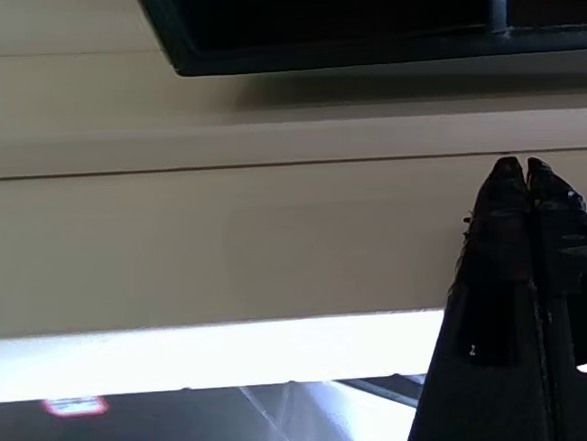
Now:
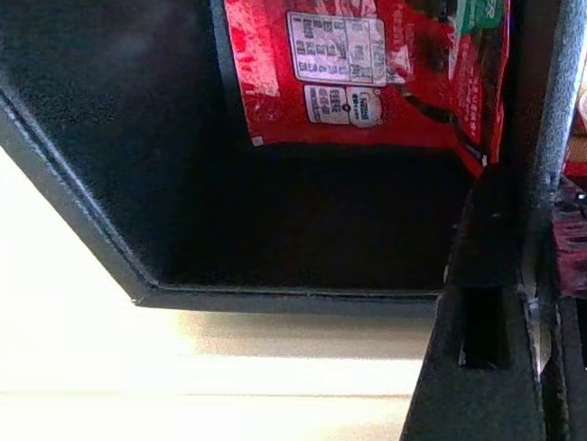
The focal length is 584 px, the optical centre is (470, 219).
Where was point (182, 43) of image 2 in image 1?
out of view
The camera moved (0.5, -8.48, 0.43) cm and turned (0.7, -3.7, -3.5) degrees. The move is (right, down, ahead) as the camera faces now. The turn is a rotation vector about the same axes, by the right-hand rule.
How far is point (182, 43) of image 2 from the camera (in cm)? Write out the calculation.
In image 1: out of view, so can't triangulate
Depth ≈ 15.5 cm
